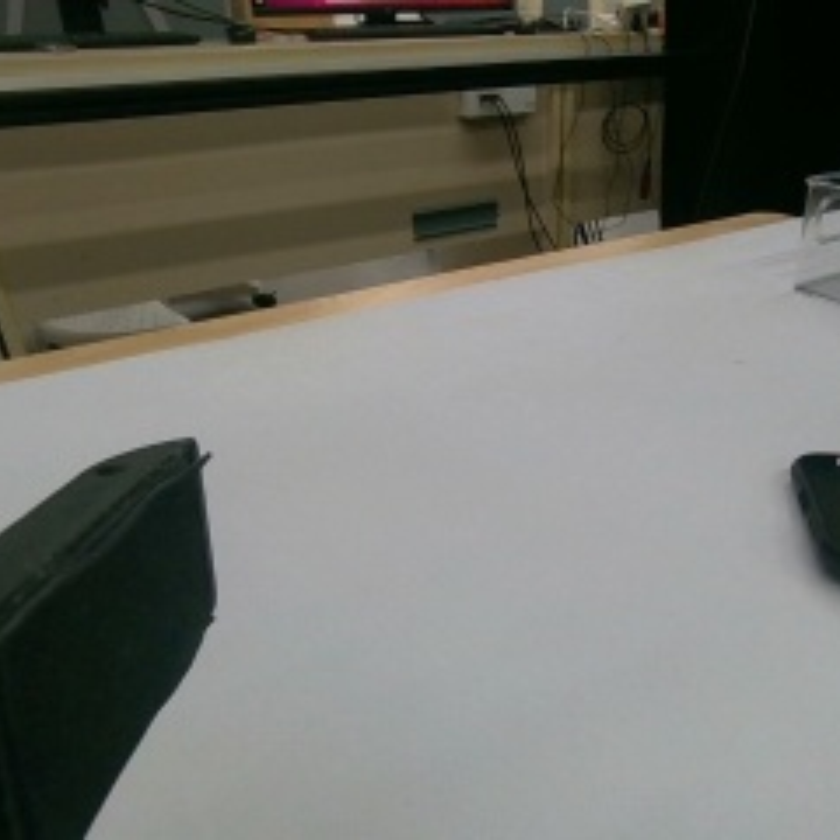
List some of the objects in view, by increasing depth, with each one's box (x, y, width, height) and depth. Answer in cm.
- white power outlet: [458, 88, 78, 31]; 161.1 cm
- black cable: [602, 84, 52, 140]; 180.8 cm

